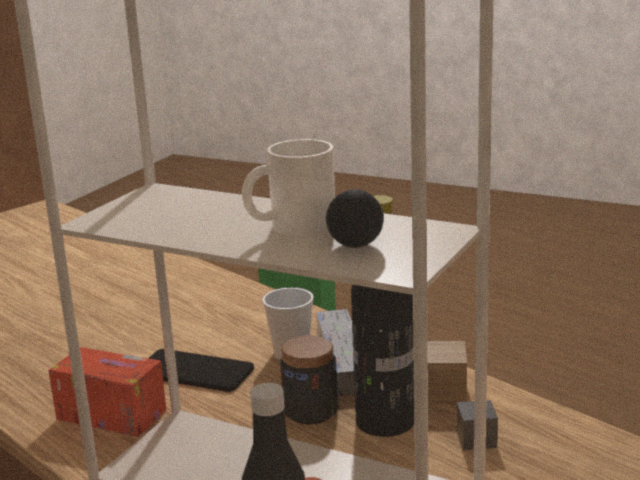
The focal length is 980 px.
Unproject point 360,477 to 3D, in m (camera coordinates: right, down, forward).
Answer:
(0.047, 0.276, 1.143)

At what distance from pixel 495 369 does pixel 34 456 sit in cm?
204.8

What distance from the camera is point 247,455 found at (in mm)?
1196

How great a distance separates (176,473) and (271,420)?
32.8cm

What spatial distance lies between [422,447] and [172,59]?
4.603m

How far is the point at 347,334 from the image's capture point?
1.420 m

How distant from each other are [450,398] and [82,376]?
478mm

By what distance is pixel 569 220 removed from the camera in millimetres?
4245

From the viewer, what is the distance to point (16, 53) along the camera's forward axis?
2051 millimetres

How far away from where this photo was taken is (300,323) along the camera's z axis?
1403 millimetres

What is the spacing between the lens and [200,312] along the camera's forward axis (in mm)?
1597

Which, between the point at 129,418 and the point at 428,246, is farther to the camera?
the point at 129,418

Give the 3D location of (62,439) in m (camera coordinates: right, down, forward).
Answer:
(-0.330, 0.255, 1.260)

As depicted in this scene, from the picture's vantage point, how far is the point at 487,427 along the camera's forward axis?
1186 millimetres

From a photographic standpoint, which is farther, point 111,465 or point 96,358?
point 96,358

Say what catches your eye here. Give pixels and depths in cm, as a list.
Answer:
- phone [206, 370]: 139.7 cm
- cube [467, 425]: 118.4 cm

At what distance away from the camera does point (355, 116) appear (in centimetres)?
488.5

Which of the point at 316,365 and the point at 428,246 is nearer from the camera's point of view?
the point at 428,246
